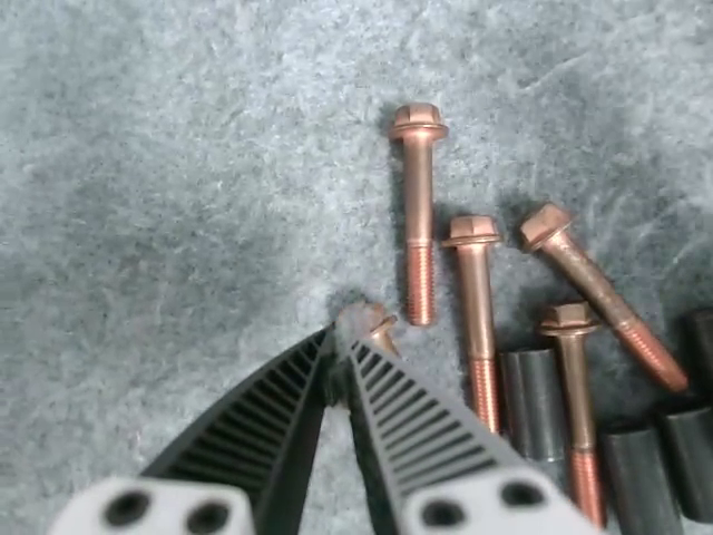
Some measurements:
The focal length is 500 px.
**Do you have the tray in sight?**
No.

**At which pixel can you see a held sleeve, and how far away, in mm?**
I don't see the held sleeve anywhere in the frame.

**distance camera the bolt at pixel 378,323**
167 millimetres.

